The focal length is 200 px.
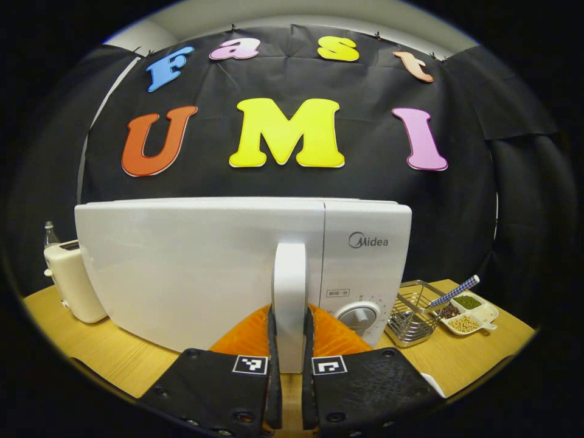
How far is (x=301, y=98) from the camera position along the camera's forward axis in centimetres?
56.2

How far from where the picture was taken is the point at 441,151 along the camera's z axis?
527mm

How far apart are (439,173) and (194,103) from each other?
95.4cm

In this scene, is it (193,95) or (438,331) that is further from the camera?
(193,95)

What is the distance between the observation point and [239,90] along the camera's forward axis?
1.815 feet

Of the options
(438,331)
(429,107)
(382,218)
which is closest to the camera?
(382,218)

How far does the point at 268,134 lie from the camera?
0.56 metres

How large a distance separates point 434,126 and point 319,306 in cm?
81.6

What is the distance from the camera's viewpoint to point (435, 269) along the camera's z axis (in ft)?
1.83

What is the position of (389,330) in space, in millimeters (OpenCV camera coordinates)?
(164, 213, 249)

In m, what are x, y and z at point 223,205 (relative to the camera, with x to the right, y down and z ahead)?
(-0.050, -0.011, 0.136)

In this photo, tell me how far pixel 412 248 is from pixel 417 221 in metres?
0.11

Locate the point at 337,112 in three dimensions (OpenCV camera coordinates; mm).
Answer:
(153, -419, 564)

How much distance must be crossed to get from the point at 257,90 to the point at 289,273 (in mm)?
733

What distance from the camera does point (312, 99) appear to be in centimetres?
56.2

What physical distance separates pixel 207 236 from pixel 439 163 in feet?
2.45

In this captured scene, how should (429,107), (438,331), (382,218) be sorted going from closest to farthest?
1. (382,218)
2. (438,331)
3. (429,107)

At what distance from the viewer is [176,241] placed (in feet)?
0.46

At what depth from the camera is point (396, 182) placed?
1.798ft

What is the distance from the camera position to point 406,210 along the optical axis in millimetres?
133

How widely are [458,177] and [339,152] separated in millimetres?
503

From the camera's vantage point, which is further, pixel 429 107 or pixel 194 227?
pixel 429 107

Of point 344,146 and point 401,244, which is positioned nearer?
point 401,244
